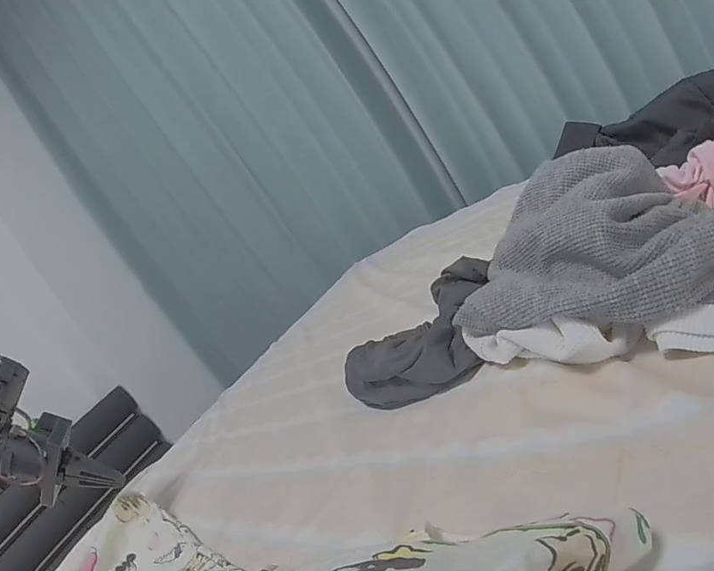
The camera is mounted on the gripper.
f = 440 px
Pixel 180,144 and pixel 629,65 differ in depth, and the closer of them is pixel 629,65.
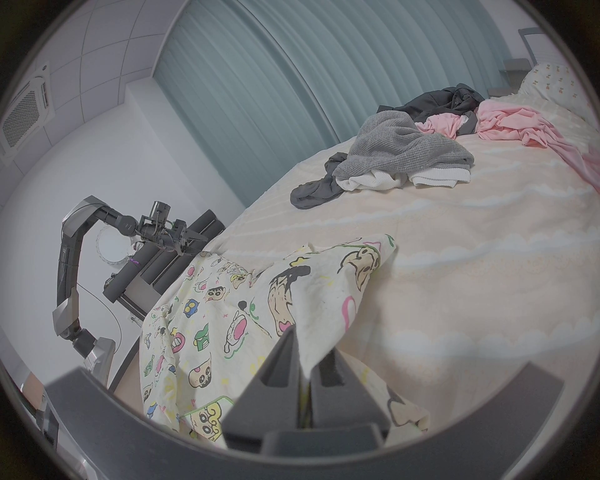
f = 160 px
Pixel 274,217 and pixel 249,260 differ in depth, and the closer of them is pixel 249,260.
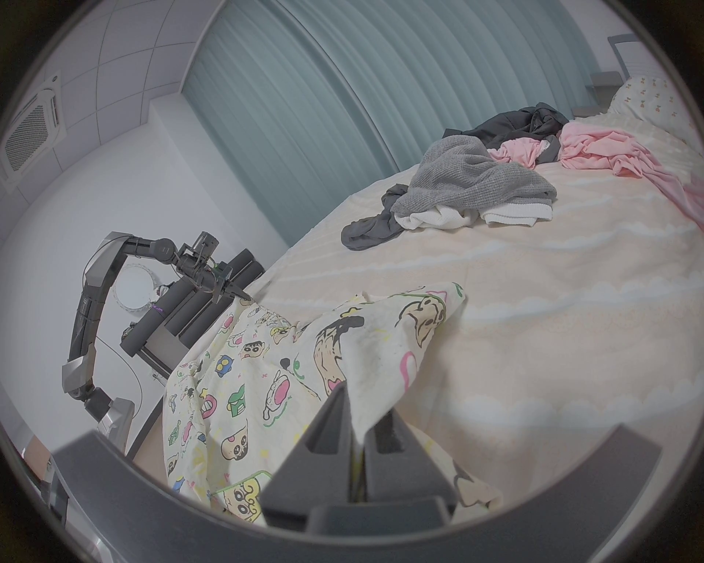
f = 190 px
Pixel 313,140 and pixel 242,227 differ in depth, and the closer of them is pixel 313,140.
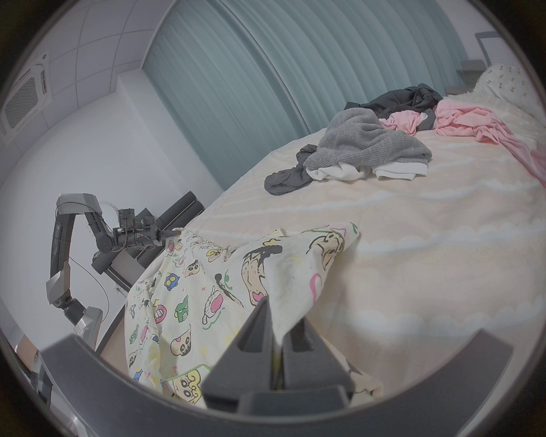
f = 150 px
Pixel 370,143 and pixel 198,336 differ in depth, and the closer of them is pixel 198,336.
